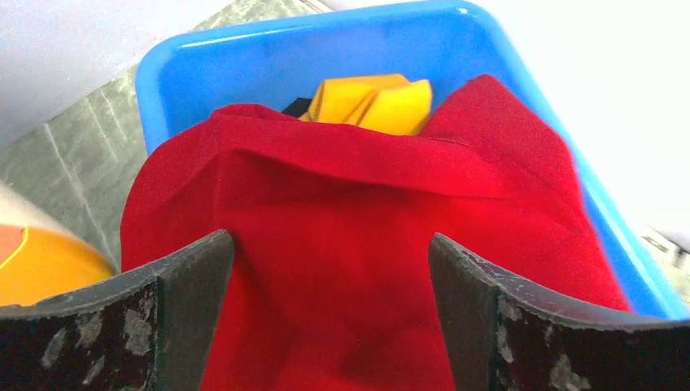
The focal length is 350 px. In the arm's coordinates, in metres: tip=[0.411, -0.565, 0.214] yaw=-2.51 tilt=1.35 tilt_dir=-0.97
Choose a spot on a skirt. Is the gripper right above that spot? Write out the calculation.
Skirt: pixel (367, 244)
Where the gripper would land: (327, 246)
Offset right in the image ~ 0.019 m
Offset up in the image ~ 0.004 m
Image right, in the arm's axes = (cos(yaw), sin(yaw)) = (cos(-2.51), sin(-2.51)) = (-0.807, -0.590)
Image up, in the arm's axes = (-sin(yaw), cos(yaw)) = (0.590, -0.807)
Move = offset right * image right + offset up * image up = 0.019 * (-0.807, -0.590) + 0.004 * (0.590, -0.807) = (-0.013, -0.014) m
Target = tip + move = (0.411, -0.565) + (-0.013, -0.014) = (0.398, -0.579) m
Length of the move = sqrt((-0.013)**2 + (-0.014)**2) = 0.019 m
Lined up (within 0.02 m)? 0.019 < 0.02, so yes
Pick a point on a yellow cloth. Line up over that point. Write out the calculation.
Yellow cloth: pixel (374, 102)
Where the gripper would land: (327, 246)
Offset right in the image ~ 0.039 m
Offset up in the image ~ 0.146 m
Image right, in the arm's axes = (cos(yaw), sin(yaw)) = (cos(-2.51), sin(-2.51)) = (-0.807, -0.590)
Image up, in the arm's axes = (-sin(yaw), cos(yaw)) = (0.590, -0.807)
Move = offset right * image right + offset up * image up = 0.039 * (-0.807, -0.590) + 0.146 * (0.590, -0.807) = (0.055, -0.141) m
Target = tip + move = (0.411, -0.565) + (0.055, -0.141) = (0.466, -0.706) m
Length of the move = sqrt(0.055**2 + (-0.141)**2) = 0.151 m
Lined up before the move (within 0.02 m)? 0.151 >= 0.02, so no
